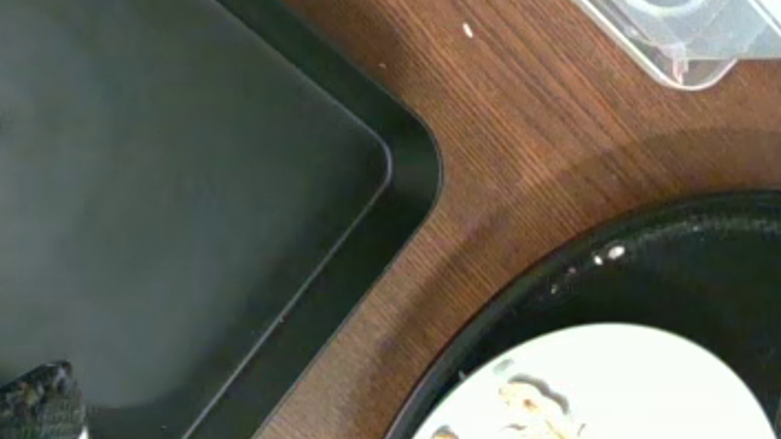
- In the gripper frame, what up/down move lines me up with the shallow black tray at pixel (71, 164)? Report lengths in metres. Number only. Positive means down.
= 0.045
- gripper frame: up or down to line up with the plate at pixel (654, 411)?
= down
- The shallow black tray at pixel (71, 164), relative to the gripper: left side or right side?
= left
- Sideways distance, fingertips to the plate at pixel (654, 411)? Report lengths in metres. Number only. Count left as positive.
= -0.094
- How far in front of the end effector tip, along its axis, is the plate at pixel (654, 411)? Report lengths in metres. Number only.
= 0.158
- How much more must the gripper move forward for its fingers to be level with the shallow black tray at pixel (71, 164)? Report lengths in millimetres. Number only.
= 153
